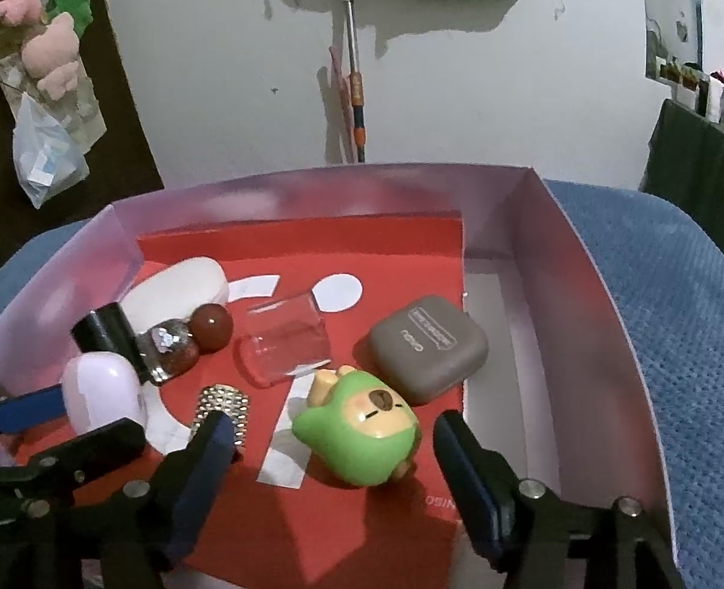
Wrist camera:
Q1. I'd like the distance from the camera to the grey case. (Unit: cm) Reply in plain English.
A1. The z-distance from the camera to the grey case is 16.0 cm.

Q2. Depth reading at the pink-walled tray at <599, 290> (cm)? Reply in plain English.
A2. The range from the camera to the pink-walled tray at <599, 290> is 11.2 cm.

